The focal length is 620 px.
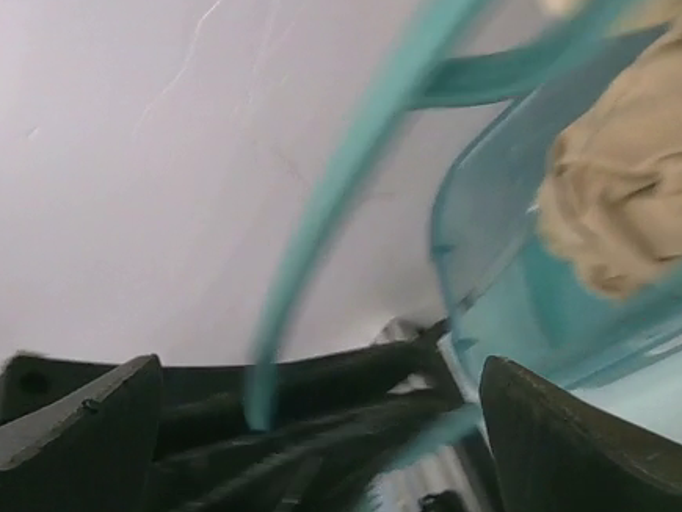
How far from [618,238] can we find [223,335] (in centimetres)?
38.9

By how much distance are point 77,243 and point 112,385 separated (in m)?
0.45

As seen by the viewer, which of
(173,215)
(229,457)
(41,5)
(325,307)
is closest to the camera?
(229,457)

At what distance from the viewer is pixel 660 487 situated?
73 mm

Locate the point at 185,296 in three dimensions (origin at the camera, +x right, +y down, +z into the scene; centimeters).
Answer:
(-15.2, 3.9, 59.2)

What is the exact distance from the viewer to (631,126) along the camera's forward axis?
1.493 ft

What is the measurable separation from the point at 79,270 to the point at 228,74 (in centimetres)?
22.5

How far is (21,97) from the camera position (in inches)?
17.53

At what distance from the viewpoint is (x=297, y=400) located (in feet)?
0.59

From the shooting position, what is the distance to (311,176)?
54.4 cm

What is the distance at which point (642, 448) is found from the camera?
89mm

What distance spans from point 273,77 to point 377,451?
367 mm

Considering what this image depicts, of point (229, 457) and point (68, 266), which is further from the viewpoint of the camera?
point (68, 266)

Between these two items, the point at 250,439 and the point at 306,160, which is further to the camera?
the point at 306,160

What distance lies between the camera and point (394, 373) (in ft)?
0.62

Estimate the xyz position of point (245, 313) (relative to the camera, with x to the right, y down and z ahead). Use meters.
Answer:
(-0.099, 0.059, 0.623)

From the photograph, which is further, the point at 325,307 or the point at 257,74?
the point at 325,307

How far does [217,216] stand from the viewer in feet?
1.79

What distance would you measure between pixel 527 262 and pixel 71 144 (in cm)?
40.8

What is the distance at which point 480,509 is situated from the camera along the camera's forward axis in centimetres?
49.9

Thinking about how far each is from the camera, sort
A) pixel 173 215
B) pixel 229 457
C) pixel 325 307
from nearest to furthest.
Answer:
1. pixel 229 457
2. pixel 173 215
3. pixel 325 307

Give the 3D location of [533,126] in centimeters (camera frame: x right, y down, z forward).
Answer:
(16.4, -11.1, 53.6)

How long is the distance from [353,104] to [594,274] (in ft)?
0.77
